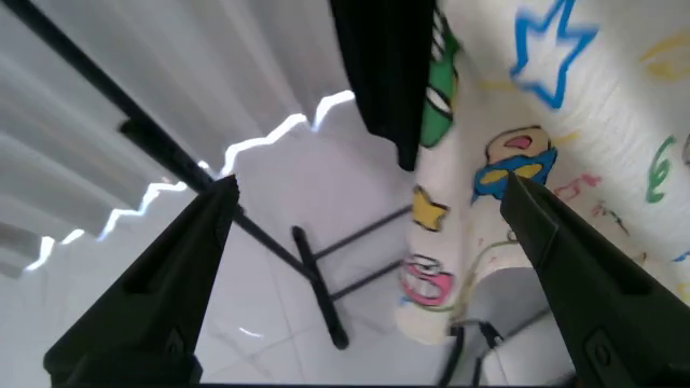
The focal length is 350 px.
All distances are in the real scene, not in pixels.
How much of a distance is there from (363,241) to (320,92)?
0.609m

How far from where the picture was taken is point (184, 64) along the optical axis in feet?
3.419

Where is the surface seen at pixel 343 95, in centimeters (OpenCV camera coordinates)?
(-0.8, -40.0, 138.6)

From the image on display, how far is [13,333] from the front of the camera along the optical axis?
1239mm

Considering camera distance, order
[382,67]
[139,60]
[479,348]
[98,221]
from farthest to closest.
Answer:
[98,221], [139,60], [479,348], [382,67]

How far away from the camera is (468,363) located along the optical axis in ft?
2.607

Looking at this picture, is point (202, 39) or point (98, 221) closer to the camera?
point (202, 39)

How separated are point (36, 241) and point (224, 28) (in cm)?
115.4

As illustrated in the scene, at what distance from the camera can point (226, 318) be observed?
108.5 centimetres

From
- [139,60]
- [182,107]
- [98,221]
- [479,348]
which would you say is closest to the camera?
[479,348]

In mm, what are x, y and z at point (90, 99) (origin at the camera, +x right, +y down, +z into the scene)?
(-734, -279, 991)

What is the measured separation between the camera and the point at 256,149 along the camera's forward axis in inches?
54.86

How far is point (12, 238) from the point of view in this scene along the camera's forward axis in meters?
1.294

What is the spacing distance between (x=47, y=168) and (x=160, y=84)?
1.556ft

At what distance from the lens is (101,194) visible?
1.267 m

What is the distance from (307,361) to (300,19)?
1020 millimetres

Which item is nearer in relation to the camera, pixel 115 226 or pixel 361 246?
pixel 361 246

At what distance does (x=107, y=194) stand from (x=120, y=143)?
25.1 cm

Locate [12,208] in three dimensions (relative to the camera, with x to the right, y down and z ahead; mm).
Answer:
(-1133, 40, 1172)

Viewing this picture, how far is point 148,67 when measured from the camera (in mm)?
993

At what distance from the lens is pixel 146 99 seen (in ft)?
3.443

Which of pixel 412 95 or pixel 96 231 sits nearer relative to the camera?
pixel 412 95

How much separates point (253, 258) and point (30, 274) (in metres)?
0.956
